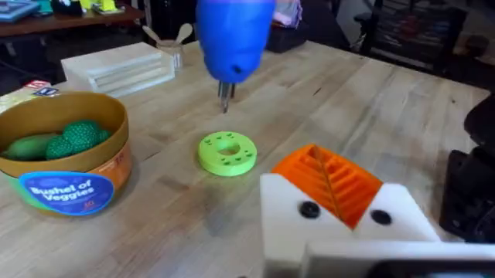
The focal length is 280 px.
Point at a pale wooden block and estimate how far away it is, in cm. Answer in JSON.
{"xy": [120, 68], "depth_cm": 54.5}
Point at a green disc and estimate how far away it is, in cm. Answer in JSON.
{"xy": [226, 151], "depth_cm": 43.3}
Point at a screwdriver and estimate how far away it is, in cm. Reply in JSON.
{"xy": [233, 38], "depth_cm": 15.6}
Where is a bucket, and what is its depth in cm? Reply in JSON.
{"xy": [66, 155], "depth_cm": 27.5}
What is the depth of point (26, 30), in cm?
107.1
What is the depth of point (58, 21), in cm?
112.8
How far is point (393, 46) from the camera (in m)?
1.621
